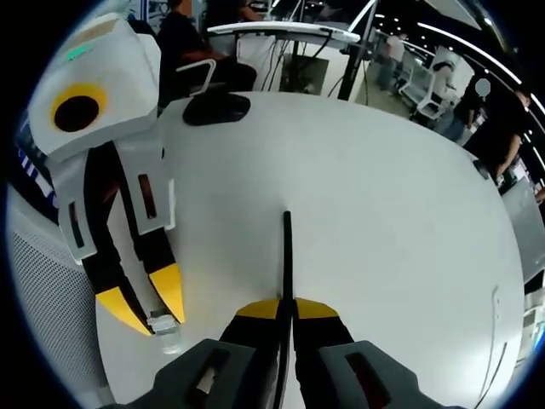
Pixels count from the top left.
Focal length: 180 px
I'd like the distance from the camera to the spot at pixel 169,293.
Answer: approx. 9.0 cm
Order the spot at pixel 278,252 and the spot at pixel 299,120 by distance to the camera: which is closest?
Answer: the spot at pixel 278,252
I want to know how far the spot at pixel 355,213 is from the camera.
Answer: approx. 16.7 cm
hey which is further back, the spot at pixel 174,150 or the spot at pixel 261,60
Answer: the spot at pixel 261,60
